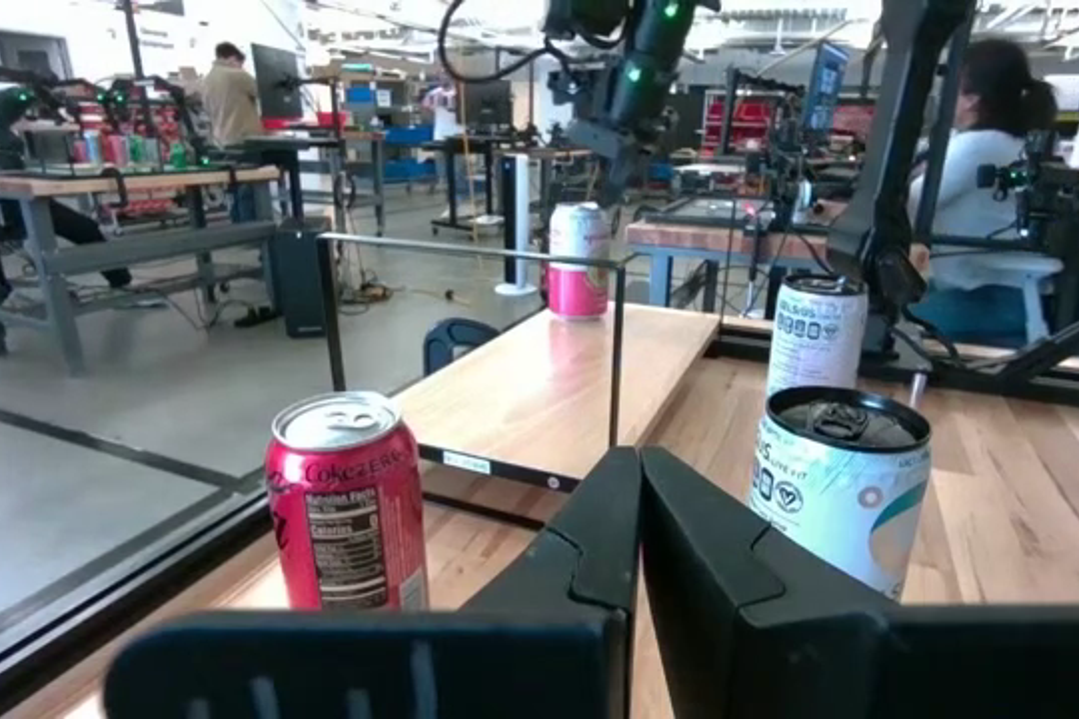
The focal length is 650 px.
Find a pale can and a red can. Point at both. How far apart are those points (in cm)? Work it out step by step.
Pale can: at (842, 472), depth ~ 20.6 cm
Red can: at (344, 482), depth ~ 26.4 cm
Offset across the image ~ 18.1 cm
Depth offset = 26.4 - 20.6 = 5.8 cm
Straight-line distance = sqrt(offset across the image**2 + depth offset**2) = sqrt(18.1**2 + 5.8**2) = 19.0 cm
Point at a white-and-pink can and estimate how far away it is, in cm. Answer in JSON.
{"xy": [580, 228], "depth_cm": 66.6}
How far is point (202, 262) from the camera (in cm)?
380.6
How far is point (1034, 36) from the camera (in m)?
3.83
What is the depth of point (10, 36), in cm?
367.2
